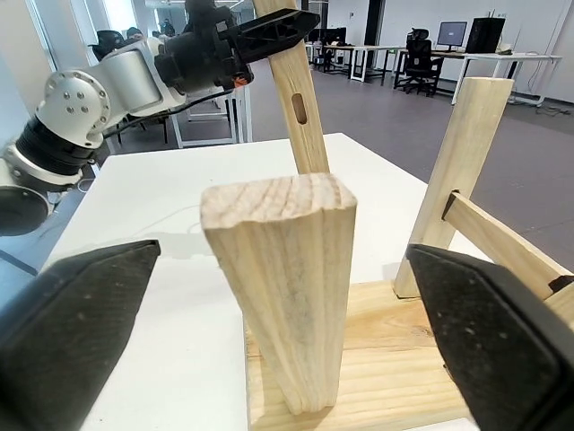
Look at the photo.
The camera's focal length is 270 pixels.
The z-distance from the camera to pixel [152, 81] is 262 mm.
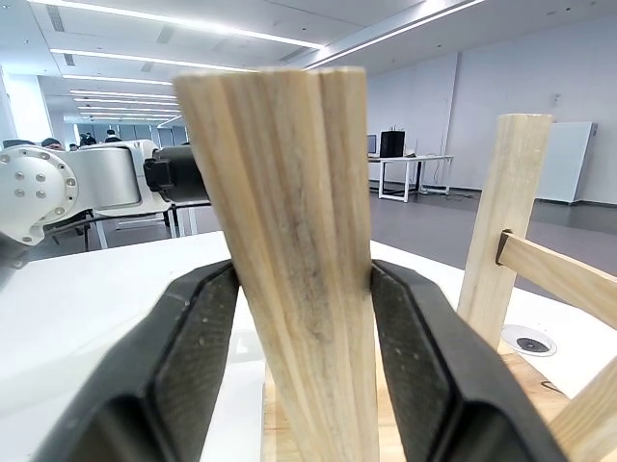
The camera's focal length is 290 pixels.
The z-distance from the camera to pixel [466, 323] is 62 mm.
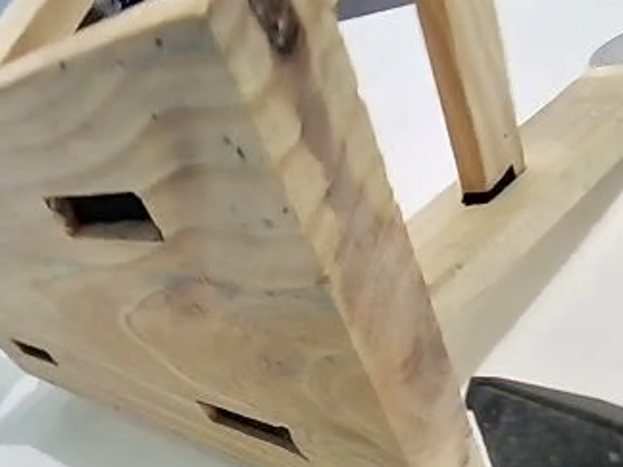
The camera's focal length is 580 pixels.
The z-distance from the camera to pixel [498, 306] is 223 mm.
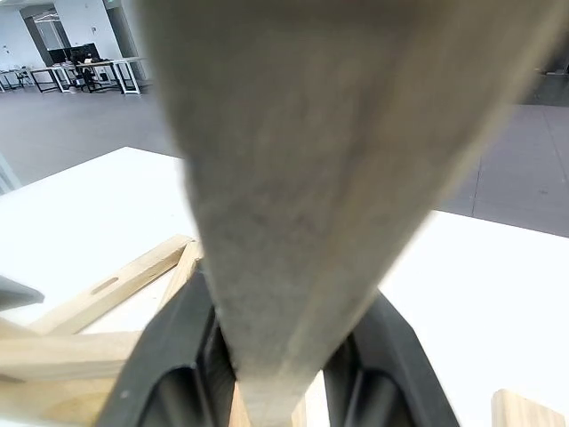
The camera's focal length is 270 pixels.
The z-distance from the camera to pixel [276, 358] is 65 mm.
